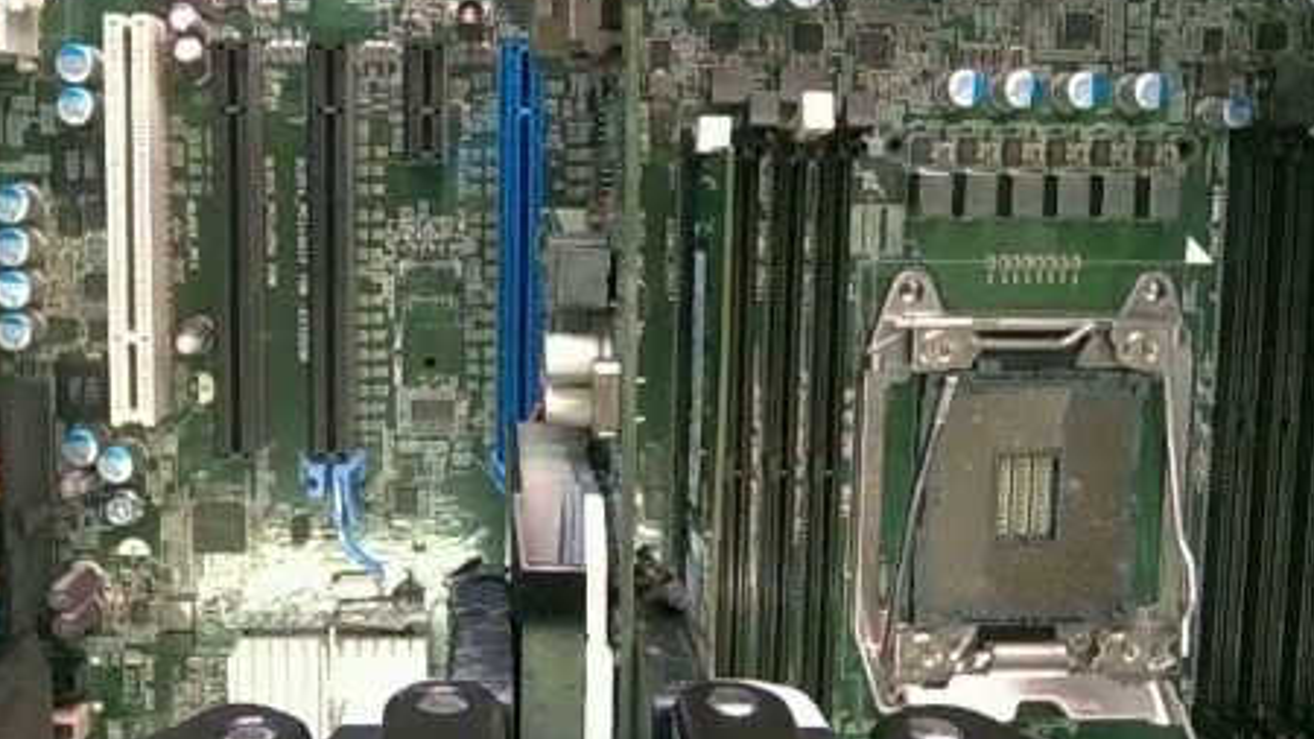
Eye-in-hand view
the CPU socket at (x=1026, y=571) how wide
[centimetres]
7 cm
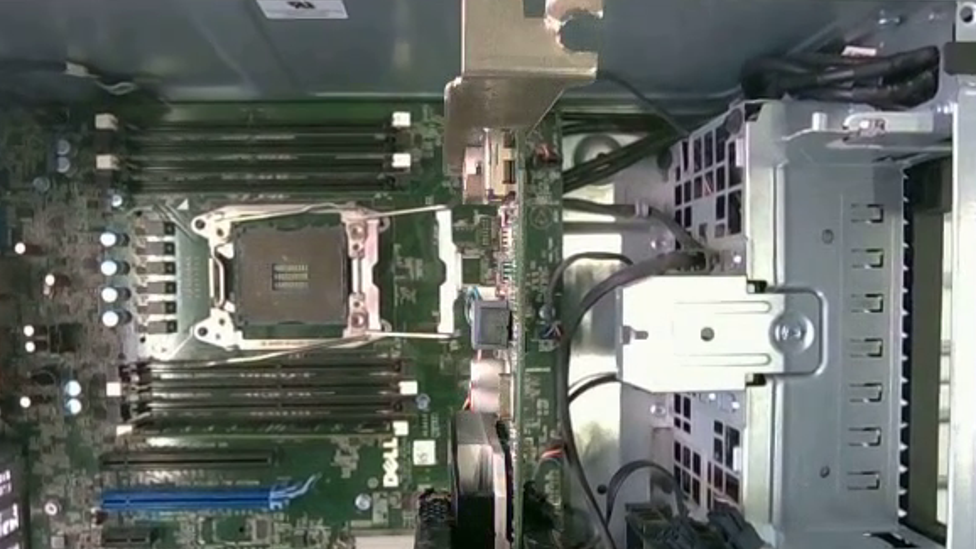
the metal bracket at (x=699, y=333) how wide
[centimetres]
5 cm
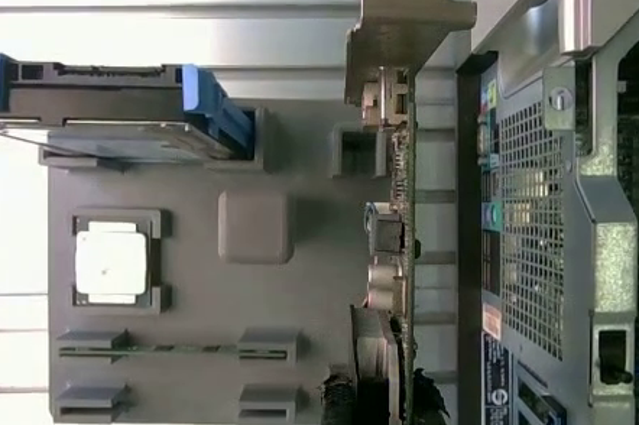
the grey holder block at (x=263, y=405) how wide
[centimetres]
4 cm
